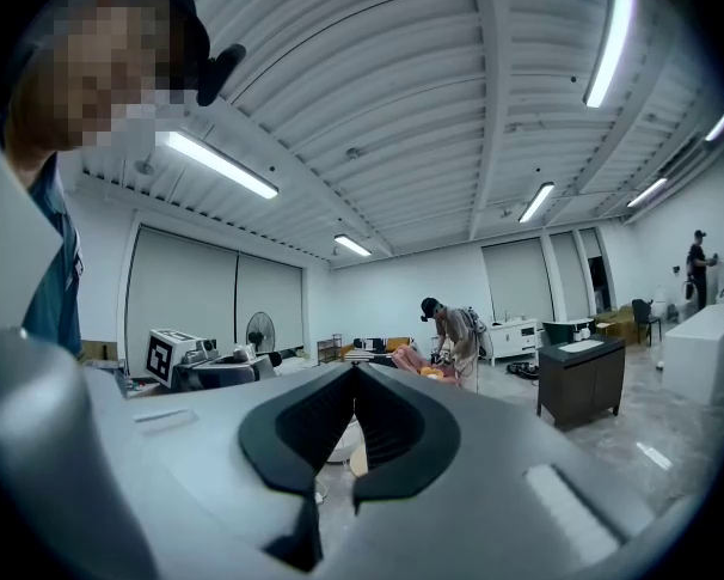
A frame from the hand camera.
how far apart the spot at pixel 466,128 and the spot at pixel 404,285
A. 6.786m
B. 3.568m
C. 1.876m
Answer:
B.
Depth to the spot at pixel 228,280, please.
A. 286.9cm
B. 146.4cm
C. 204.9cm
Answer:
A.
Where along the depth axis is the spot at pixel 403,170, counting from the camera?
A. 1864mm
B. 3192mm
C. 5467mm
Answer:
A.
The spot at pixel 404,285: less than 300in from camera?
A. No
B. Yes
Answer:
B.
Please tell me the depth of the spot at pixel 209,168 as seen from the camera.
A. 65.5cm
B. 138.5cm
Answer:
B.
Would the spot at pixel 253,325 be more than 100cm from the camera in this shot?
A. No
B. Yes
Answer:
B.
